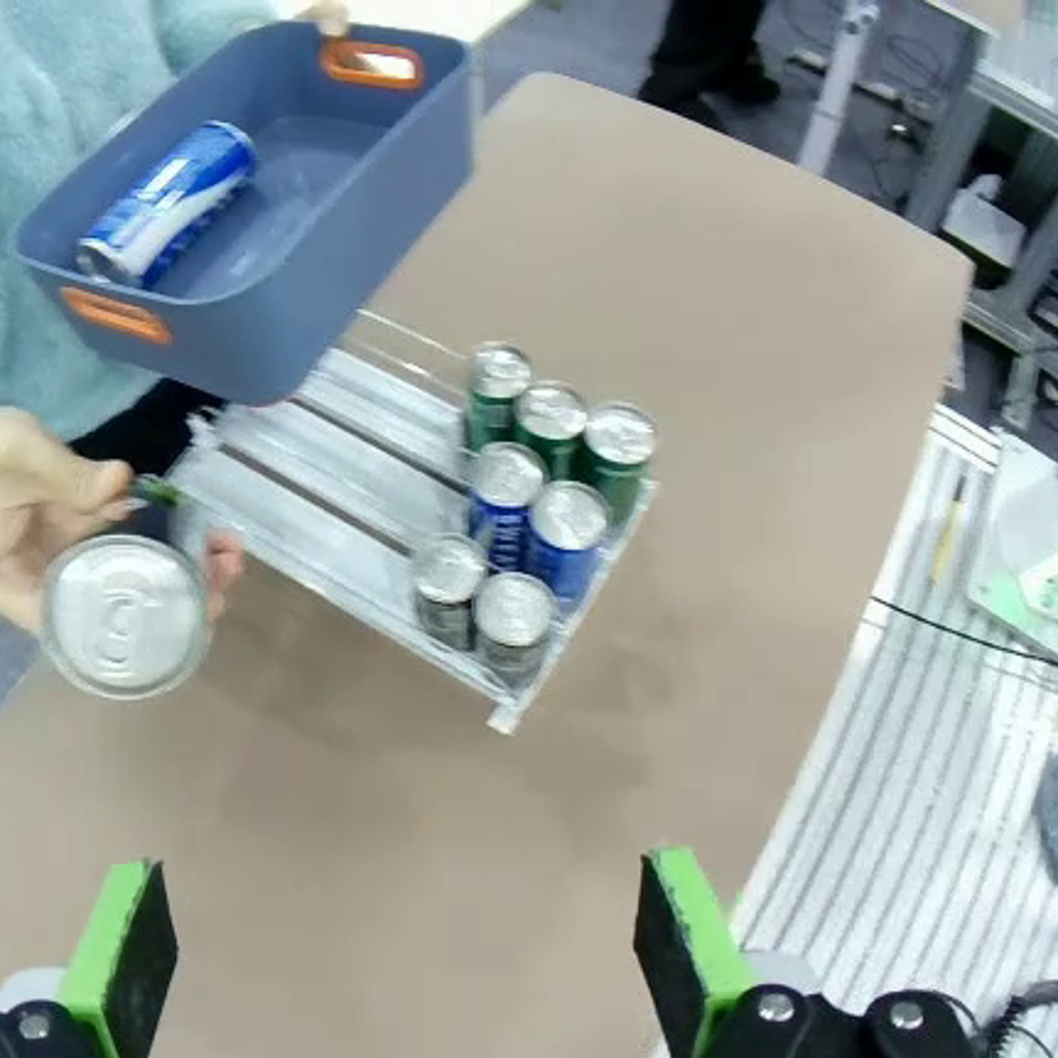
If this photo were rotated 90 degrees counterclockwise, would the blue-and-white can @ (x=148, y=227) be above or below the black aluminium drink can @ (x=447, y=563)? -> below
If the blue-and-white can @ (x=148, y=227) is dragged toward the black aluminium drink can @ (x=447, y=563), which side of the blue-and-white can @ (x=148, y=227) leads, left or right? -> right
